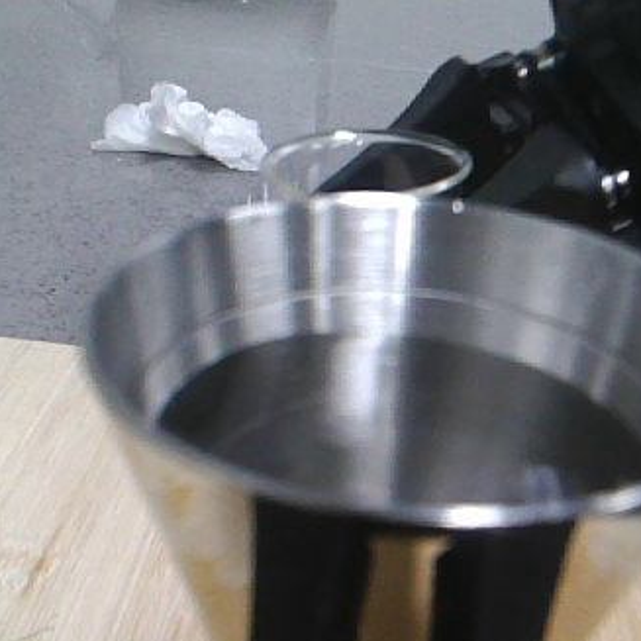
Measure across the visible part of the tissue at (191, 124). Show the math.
Real size ≈ 7.8 cm
Endpoints: (111, 113), (260, 134)
Apparent size = √((260 − 111)² + (134 − 113)²) = 150 px
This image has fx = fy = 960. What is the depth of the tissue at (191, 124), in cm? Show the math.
Distance from the camera = focal length × real size ÷ apparent size = 960 × 7.8 ÷ 150 = 49.9 cm
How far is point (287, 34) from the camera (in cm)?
73.7
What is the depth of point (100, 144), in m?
0.50
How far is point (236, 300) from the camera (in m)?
0.08
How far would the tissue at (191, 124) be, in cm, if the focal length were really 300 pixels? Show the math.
Distance from the camera = focal length × real size ÷ apparent size = 300 × 7.8 ÷ 150 = 15.6 cm
